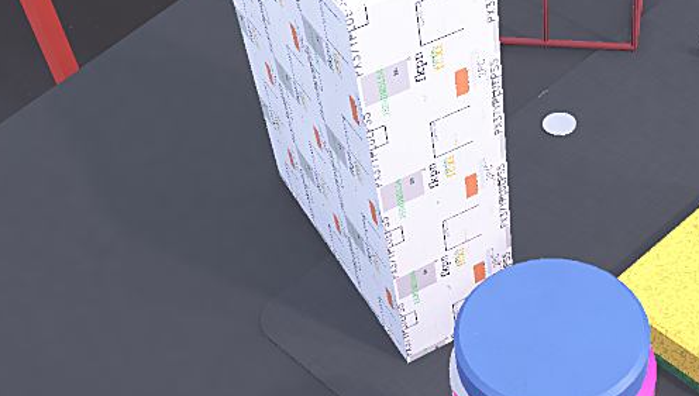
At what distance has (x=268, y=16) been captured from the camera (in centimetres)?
49.0

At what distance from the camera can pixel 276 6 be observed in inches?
18.42

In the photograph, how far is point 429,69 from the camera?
41.4 cm

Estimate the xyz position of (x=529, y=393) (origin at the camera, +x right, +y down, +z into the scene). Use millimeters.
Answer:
(54, 59, 323)

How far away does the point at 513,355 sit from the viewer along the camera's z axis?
0.333 meters

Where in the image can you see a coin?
[560, 124]

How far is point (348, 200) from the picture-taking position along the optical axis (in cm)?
49.5

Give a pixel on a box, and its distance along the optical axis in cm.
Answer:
[378, 89], 40.8 cm

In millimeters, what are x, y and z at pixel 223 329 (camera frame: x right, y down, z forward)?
(-64, 67, 558)

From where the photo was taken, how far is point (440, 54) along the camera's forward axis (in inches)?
16.20

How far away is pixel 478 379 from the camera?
330 millimetres

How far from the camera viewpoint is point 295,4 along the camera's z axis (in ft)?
1.439
